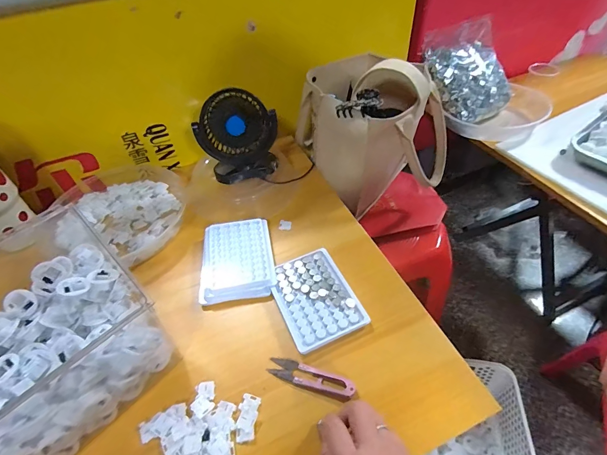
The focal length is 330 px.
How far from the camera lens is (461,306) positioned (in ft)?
3.407

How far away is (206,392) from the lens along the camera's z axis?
1.237 ft

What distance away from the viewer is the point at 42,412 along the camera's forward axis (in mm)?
332

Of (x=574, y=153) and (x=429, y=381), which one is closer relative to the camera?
(x=429, y=381)

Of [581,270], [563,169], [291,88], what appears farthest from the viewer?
[581,270]

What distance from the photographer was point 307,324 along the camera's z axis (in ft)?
1.384

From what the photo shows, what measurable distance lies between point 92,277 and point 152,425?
0.180 metres

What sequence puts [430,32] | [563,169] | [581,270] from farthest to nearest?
[581,270]
[430,32]
[563,169]

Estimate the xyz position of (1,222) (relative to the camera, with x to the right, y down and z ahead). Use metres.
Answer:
(-0.460, -0.008, 0.506)

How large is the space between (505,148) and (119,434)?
0.802m

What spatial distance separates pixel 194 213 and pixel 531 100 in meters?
0.849

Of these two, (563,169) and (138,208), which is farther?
(563,169)

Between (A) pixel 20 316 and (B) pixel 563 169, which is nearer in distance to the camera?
(A) pixel 20 316

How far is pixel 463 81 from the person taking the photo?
28.96 inches

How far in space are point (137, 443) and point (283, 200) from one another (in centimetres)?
40.2

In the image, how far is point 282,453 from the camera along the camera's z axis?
0.340 meters

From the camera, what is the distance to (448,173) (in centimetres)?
134.6

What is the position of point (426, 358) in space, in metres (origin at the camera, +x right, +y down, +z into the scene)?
(0.146, 0.154, 0.393)

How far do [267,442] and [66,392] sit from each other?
8.53 inches

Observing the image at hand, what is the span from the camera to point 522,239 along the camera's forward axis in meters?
1.126

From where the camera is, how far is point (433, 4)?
2.320ft

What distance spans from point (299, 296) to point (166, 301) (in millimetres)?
186

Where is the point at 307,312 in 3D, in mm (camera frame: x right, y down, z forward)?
(5, 111, 432)
